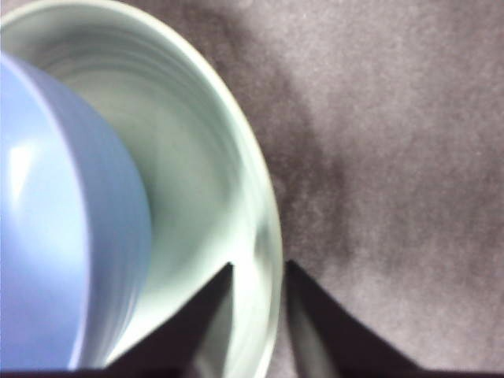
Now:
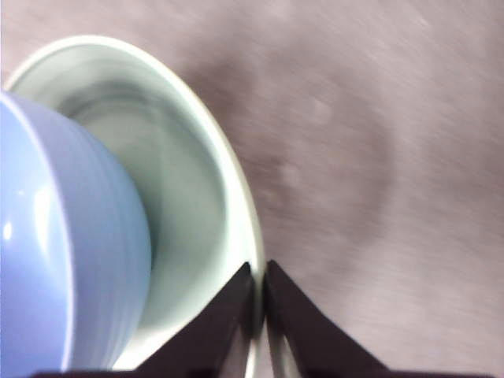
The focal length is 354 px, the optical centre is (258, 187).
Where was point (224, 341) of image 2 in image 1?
on the gripper
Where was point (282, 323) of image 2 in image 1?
on the gripper
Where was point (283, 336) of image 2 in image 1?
on the gripper
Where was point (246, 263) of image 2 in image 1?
on the gripper
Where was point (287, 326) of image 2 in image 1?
on the gripper
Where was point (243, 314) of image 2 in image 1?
on the gripper
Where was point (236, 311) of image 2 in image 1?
on the gripper
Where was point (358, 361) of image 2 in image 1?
on the gripper
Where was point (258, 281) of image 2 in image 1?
on the gripper
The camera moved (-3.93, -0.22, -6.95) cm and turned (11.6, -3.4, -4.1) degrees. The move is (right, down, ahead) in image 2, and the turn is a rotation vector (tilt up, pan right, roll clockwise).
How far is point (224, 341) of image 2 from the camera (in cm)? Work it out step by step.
Match in image 1: it moves with the camera, so can't triangulate
Estimated depth ≈ 7.5 cm
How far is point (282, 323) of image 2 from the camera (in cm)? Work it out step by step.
Match in image 1: it moves with the camera, so can't triangulate
Estimated depth ≈ 8.4 cm
